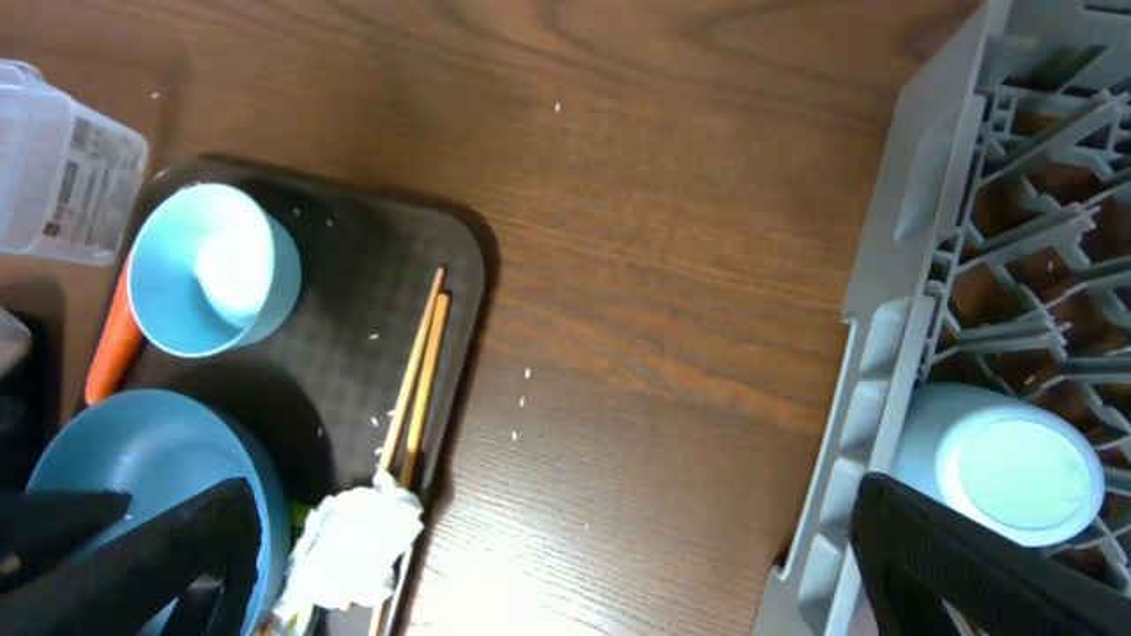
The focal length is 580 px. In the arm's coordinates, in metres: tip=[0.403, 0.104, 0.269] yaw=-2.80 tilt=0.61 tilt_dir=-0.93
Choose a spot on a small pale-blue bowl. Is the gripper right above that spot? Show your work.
Small pale-blue bowl: at (214, 265)
Where the gripper would land: (648, 435)
Error right in the image ≈ -0.328 m
Error up in the image ≈ 0.120 m
Image right, in the arm's axes = (cos(yaw), sin(yaw)) = (cos(-2.80), sin(-2.80)) = (-0.942, -0.335)
Image up, in the arm's axes = (-sin(yaw), cos(yaw)) = (0.335, -0.942)
Move = error right × image right + error up × image up = -0.328 × (-0.942, -0.335) + 0.120 × (0.335, -0.942) = (0.349, -0.003) m
Target = tip + move = (0.403, 0.104) + (0.349, -0.003) = (0.752, 0.101) m
Distance to move = √(0.349² + (-0.003)²) = 0.349 m
Lined up (within 0.02 m)? 0.349 ≥ 0.02, so no
